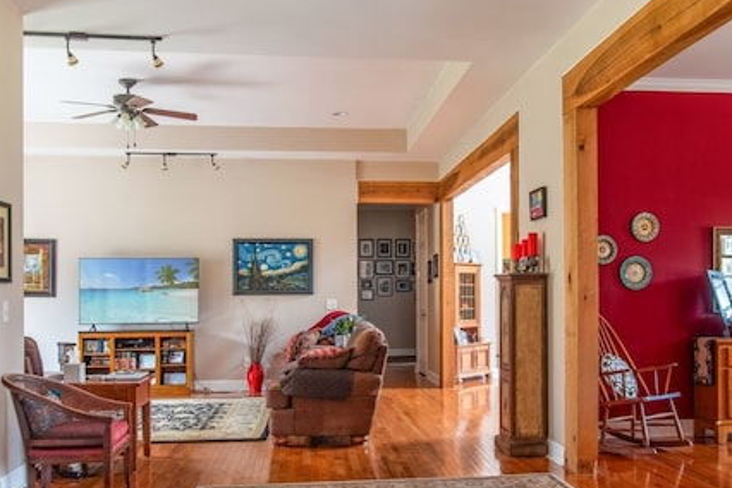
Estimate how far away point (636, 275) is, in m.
6.12
